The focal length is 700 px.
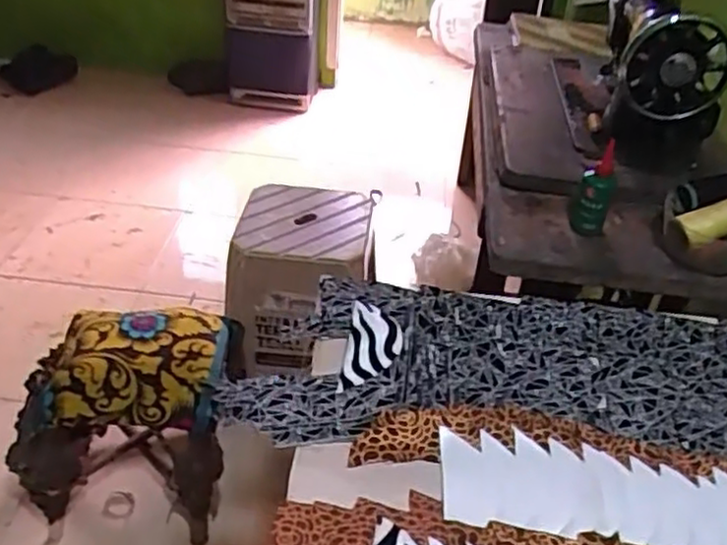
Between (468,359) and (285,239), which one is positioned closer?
(468,359)

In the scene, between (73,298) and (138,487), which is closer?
(138,487)

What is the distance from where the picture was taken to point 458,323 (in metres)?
0.714

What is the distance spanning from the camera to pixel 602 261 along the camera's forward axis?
875 millimetres

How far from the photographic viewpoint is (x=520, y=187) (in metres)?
0.997

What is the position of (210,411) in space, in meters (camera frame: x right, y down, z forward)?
(-0.260, 0.237, 1.196)

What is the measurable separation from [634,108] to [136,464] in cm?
113.3

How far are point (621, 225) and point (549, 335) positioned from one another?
1.011 ft

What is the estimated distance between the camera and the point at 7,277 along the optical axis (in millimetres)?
1972

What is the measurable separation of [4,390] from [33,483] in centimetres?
51.2

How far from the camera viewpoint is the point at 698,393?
665 millimetres

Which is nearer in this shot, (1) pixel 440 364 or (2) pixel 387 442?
(2) pixel 387 442

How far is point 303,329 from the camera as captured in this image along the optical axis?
72.2 centimetres

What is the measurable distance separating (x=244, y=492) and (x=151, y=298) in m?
0.690

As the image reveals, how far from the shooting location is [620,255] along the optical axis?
2.888ft

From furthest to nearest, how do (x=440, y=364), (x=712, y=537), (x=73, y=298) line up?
(x=73, y=298), (x=440, y=364), (x=712, y=537)

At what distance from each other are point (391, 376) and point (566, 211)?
43.5 cm

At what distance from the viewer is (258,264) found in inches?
56.27

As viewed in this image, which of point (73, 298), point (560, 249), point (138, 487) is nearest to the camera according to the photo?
point (560, 249)

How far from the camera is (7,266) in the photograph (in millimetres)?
2013

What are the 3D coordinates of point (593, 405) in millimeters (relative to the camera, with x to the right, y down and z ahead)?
(214, 124, 650)

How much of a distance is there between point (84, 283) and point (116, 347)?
2.679ft

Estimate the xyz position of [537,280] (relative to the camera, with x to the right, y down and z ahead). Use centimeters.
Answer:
(21.6, 1.0, 86.7)
